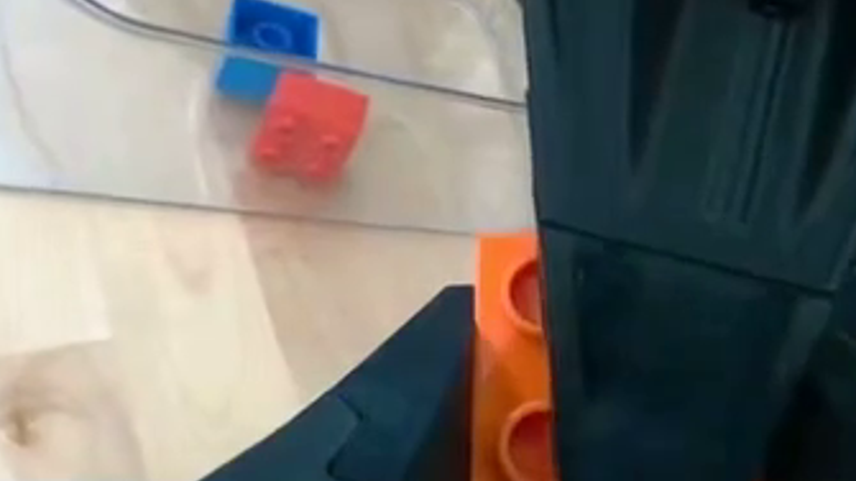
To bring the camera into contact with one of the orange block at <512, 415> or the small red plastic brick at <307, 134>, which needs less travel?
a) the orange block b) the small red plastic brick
a
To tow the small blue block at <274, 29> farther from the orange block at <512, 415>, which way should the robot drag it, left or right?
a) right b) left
b
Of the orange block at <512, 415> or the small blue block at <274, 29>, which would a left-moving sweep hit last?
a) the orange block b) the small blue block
b
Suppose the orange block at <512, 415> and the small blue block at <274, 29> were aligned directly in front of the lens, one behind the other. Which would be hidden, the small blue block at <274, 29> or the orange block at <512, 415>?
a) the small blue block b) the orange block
a
